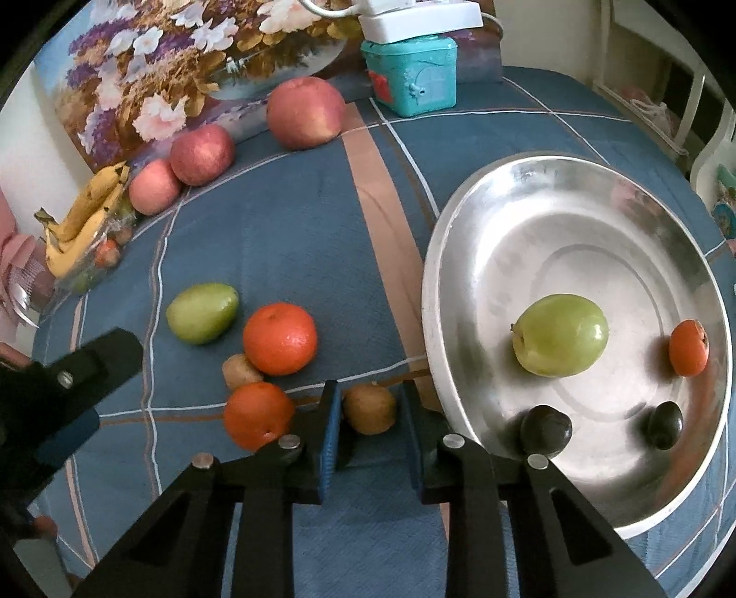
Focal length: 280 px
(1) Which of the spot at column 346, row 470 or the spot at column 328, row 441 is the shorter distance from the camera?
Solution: spot at column 328, row 441
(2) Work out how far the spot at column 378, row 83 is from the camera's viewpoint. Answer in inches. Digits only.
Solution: 9
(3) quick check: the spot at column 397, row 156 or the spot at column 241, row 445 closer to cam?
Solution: spot at column 241, row 445
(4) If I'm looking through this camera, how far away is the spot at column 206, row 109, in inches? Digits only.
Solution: 9
